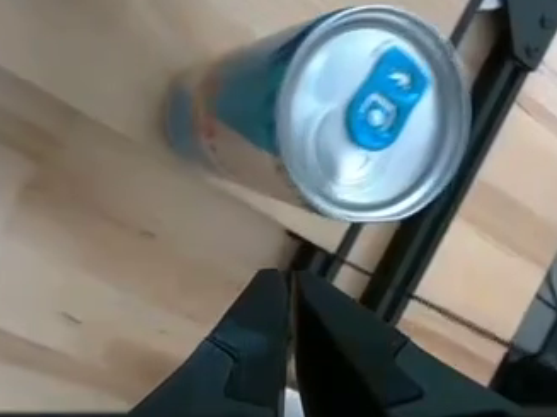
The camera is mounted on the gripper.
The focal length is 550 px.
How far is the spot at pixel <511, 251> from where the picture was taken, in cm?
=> The camera is separated from the spot at pixel <511, 251> by 39.2 centimeters.
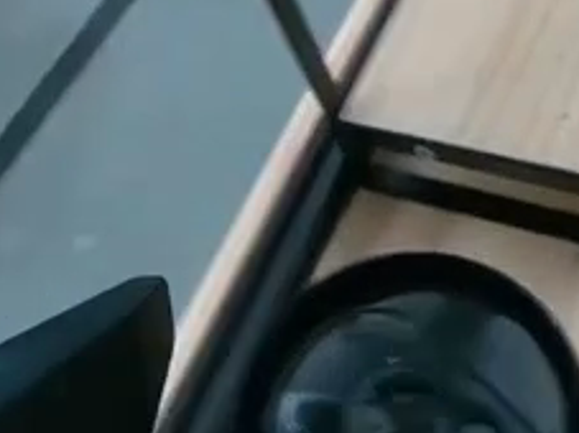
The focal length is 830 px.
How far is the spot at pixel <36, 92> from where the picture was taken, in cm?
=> The camera is separated from the spot at pixel <36, 92> by 169.6 centimeters.
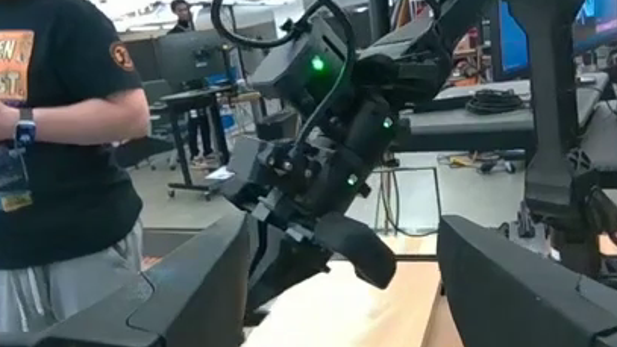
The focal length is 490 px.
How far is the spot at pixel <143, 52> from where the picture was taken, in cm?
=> The camera is separated from the spot at pixel <143, 52> by 494.9 centimeters.
